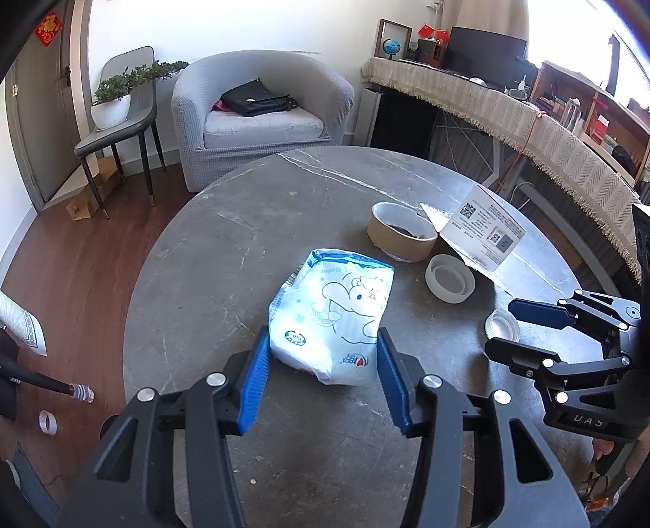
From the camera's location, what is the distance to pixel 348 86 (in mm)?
789

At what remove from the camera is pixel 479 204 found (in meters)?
0.157

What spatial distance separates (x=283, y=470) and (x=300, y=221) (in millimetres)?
175

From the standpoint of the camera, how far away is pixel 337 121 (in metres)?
0.891

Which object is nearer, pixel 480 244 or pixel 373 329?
pixel 373 329

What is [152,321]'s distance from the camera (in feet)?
0.413

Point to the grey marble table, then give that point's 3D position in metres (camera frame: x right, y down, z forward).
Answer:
(228, 252), at (-0.068, -0.012, 0.171)

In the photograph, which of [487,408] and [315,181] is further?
[315,181]

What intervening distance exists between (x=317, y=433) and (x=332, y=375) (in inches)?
1.24

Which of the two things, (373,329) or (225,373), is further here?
(373,329)

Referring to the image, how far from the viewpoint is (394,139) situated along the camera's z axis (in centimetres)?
138.7

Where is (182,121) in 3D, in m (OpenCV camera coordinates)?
(-0.489, -0.512, 0.654)

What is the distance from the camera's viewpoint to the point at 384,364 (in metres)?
0.099

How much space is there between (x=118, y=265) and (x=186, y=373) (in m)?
0.986

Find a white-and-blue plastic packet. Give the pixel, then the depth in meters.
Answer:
[336, 312], 0.127 meters

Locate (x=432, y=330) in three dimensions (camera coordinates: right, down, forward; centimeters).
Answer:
(7.1, 4.0, 14.7)

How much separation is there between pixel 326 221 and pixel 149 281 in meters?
0.146

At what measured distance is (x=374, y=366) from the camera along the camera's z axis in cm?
11.1

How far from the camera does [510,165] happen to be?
2.668 ft
